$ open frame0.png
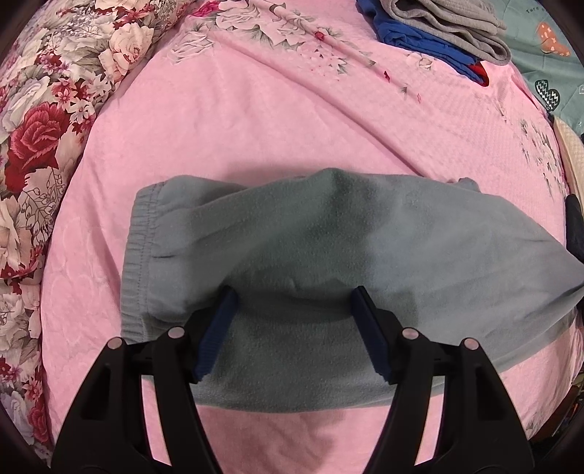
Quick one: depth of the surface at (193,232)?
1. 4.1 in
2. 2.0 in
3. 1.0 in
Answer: 1.
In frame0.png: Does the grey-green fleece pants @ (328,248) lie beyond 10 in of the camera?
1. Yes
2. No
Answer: 2.
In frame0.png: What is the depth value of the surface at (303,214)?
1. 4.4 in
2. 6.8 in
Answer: 1.
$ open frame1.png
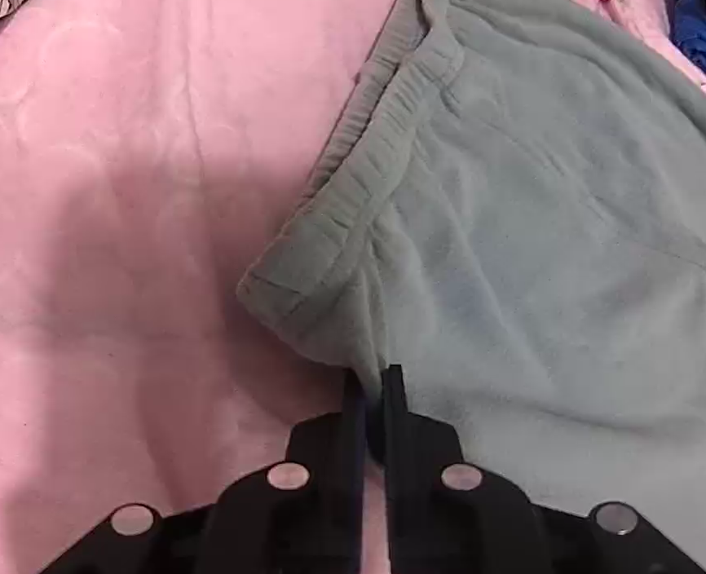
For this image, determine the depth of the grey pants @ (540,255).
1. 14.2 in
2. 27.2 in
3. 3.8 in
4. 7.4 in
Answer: 4.
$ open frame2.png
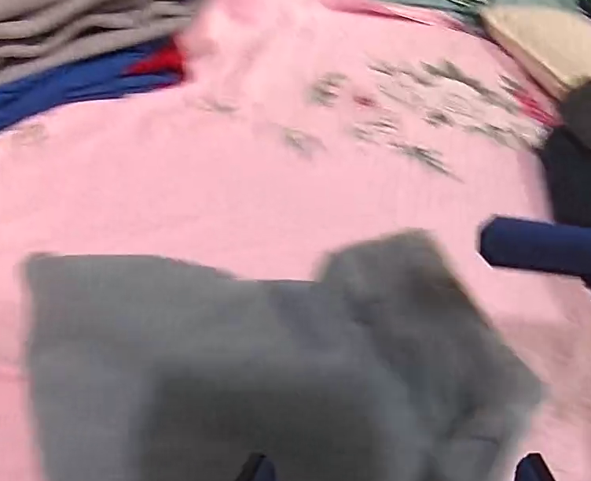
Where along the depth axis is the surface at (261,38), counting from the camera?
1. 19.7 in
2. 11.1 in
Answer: 1.
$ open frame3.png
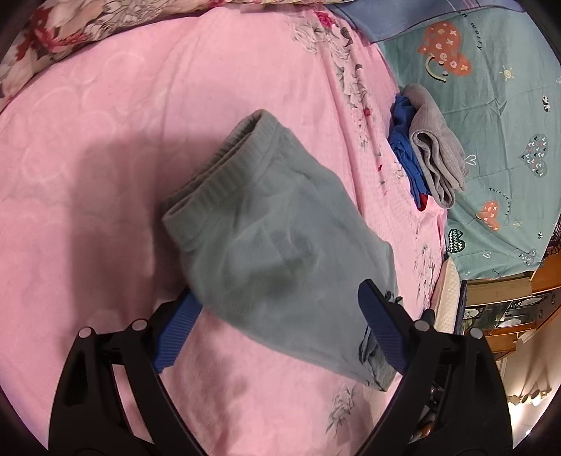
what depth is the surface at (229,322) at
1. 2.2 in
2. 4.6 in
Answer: 2.
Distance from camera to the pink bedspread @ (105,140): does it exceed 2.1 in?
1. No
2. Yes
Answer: 2.
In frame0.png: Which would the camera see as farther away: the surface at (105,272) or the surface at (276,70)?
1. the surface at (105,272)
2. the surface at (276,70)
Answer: 2.
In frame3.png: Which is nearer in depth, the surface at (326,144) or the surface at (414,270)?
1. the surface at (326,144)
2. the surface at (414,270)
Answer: 1.
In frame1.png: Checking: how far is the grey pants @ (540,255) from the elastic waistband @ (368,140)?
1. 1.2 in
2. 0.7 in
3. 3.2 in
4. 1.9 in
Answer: 3.
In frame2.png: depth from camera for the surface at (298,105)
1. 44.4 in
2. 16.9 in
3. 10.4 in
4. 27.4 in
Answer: 2.
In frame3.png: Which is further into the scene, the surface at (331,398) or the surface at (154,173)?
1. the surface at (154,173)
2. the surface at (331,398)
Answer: 2.
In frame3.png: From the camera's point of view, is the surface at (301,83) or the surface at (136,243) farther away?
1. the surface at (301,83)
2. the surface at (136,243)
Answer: 1.
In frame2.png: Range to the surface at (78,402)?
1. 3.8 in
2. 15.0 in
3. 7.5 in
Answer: 3.
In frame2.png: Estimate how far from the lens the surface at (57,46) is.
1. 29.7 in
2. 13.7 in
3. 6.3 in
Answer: 2.
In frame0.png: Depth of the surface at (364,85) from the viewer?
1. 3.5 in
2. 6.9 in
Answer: 2.
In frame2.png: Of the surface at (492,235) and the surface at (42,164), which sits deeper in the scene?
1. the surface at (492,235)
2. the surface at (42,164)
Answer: 2.
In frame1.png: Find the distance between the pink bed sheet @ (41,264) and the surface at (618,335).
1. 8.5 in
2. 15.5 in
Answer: 1.
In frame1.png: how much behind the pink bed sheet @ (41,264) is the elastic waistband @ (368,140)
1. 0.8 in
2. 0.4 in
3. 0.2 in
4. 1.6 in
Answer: 4.
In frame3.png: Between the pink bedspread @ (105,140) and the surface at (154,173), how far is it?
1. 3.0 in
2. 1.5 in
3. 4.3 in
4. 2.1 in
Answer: 2.
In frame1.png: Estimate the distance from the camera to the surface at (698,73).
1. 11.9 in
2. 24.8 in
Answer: 1.
